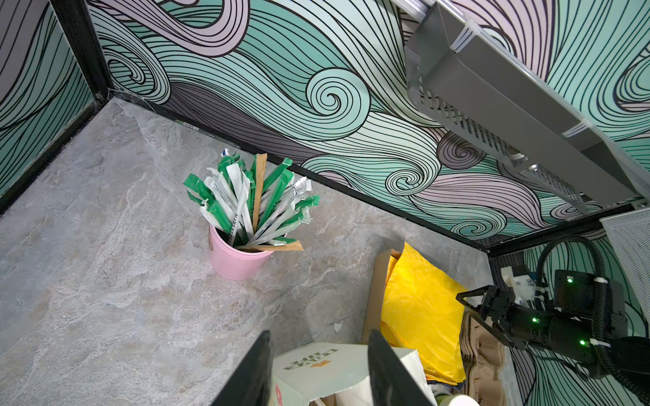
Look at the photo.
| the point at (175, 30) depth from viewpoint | 39.7 cm |
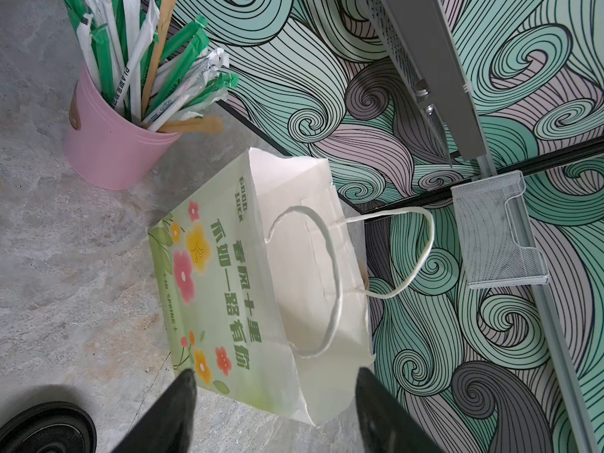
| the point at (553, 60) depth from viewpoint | 52.6 cm |
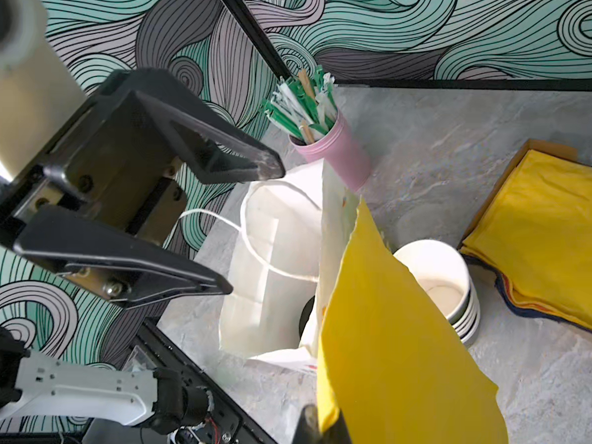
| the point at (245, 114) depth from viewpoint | 97.8 cm |
